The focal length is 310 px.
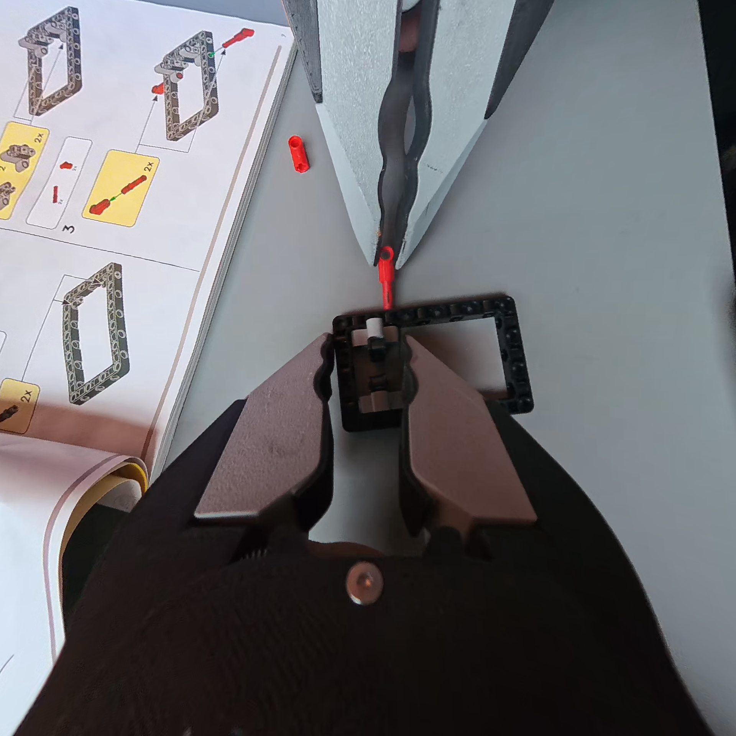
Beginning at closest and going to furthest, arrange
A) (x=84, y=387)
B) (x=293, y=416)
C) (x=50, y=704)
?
(x=50, y=704), (x=293, y=416), (x=84, y=387)

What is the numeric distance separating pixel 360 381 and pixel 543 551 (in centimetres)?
10.2

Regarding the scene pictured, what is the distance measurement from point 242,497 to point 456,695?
0.161 feet

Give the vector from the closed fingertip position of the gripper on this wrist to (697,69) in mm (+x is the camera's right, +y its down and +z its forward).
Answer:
(182, -149, 18)

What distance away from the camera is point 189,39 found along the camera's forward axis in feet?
0.586

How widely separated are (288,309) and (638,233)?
18.4cm

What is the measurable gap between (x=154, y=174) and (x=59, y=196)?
52mm

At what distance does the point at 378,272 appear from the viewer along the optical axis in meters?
0.160

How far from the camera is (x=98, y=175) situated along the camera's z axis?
0.549 feet

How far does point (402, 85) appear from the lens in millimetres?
174

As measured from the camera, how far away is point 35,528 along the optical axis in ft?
0.339

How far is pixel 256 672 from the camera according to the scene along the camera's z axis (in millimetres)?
41

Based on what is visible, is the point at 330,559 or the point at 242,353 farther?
the point at 242,353

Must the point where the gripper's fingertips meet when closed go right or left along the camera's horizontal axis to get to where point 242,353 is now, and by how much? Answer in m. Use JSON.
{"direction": "left", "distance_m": 0.063}

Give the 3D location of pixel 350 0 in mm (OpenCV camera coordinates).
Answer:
(-5, -111, 93)

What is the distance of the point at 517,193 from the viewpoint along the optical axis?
6.44 inches

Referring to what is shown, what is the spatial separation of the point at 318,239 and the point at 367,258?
0.113ft

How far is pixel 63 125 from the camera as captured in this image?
0.566 ft

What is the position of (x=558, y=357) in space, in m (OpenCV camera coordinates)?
(0.093, -0.005, 0.152)

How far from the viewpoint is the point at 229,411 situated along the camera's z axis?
9.0 cm

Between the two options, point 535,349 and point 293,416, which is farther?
point 535,349

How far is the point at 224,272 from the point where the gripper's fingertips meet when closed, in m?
0.083

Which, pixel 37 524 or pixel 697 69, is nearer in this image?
pixel 37 524

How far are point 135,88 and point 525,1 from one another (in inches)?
7.95

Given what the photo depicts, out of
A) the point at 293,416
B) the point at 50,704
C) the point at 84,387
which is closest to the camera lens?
the point at 50,704

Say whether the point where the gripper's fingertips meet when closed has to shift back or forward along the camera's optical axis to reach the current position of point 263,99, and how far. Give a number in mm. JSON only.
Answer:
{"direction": "forward", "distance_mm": 19}

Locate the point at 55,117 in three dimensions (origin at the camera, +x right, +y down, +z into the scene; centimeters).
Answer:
(-17.6, -14.1, 17.3)
